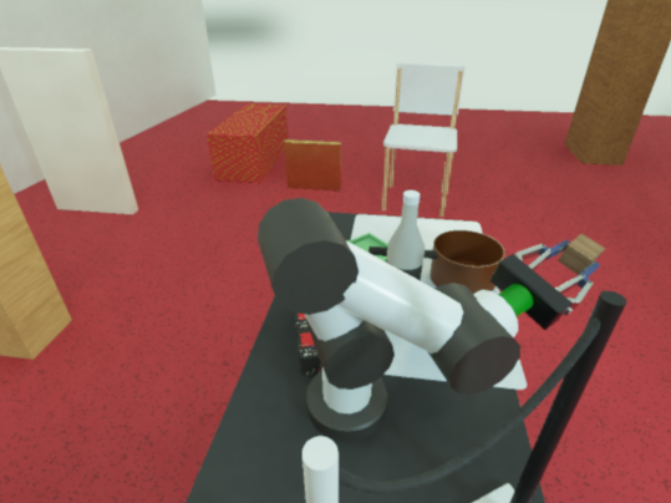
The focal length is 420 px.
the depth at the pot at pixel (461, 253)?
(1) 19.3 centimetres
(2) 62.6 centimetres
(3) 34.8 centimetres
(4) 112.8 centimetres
(4)
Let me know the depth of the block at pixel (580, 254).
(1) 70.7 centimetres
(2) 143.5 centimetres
(1)
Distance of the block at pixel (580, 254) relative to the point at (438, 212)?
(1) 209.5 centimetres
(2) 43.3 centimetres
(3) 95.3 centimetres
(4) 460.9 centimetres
(1)
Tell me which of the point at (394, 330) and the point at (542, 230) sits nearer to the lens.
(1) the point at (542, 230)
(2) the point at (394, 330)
(2)
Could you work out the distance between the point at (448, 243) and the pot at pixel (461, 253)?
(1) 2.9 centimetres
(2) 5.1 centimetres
(2)
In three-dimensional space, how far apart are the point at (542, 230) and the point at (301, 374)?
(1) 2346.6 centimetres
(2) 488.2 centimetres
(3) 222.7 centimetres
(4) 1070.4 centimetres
(3)
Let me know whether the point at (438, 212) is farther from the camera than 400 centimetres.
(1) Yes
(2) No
(2)
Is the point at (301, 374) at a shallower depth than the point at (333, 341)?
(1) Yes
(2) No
(2)
